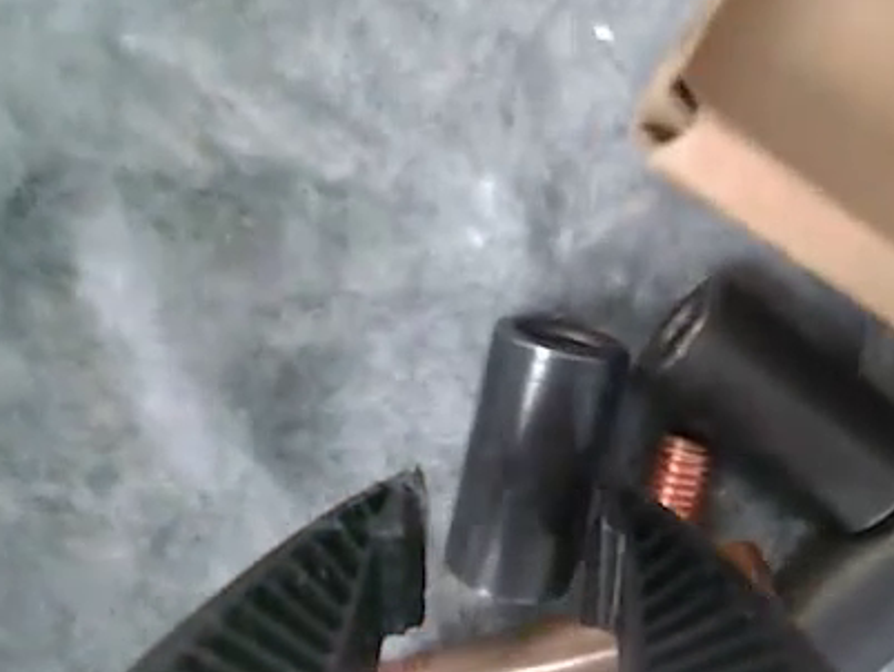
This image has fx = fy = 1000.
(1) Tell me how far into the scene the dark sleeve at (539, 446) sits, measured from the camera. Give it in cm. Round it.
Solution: In this image, the depth of the dark sleeve at (539, 446) is roughly 12 cm.
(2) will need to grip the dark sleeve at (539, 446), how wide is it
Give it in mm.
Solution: The physical width of the dark sleeve at (539, 446) comes out to 17 mm.
